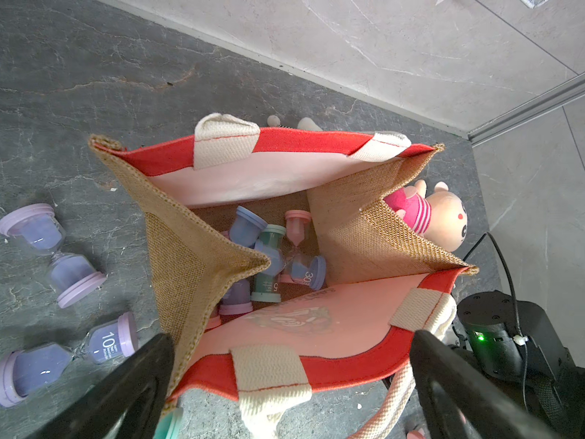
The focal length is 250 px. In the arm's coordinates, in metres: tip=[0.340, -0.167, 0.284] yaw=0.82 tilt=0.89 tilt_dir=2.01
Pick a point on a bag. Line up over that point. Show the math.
Bag: at (333, 339)
Where the gripper would land: (207, 315)
Error right in the image ≈ 0.070 m
Error up in the image ≈ -0.009 m
Image right, in the arm's axes = (cos(yaw), sin(yaw)) = (cos(0.82), sin(0.82)) = (0.682, 0.731)
Image up, in the arm's axes = (-sin(yaw), cos(yaw)) = (-0.731, 0.682)
Move = error right × image right + error up × image up = 0.070 × (0.682, 0.731) + (-0.009) × (-0.731, 0.682) = (0.054, 0.045) m
Goal = tip + move = (0.340, -0.167) + (0.054, 0.045) = (0.394, -0.122) m
Length of the move = √(0.054² + 0.045²) = 0.070 m
Lined up to begin with (within 0.02 m)? 0.070 ≥ 0.02, so no
